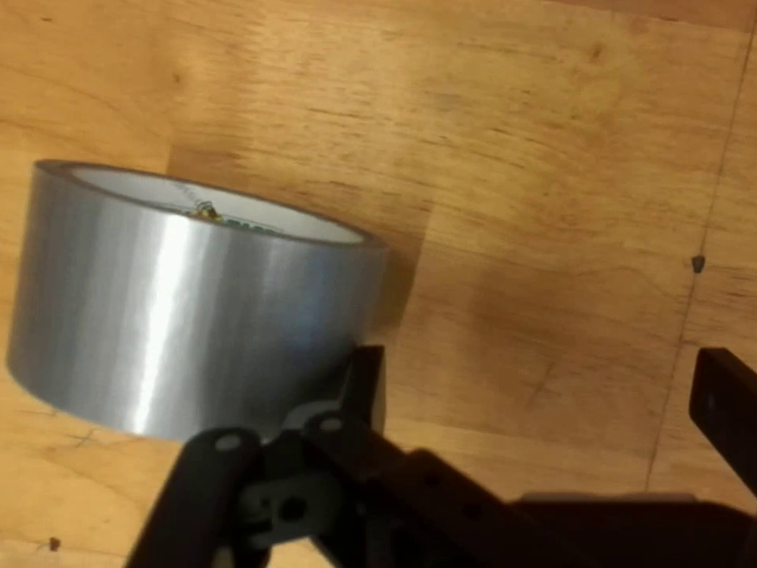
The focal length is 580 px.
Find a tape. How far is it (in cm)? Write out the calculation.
Pixel: (196, 289)
Endpoints: (18, 277), (353, 347)
Size in the image = sqrt((353 - 18)**2 + (347 - 277)**2) = 342 px
Actual size ~ 8.2 cm
Distance from the camera = focal length * actual size / size in the image = 580 * 8.2 / 342 = 13.9 cm
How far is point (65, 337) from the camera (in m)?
0.132
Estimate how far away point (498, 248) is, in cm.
20.6
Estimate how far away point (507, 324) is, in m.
0.211
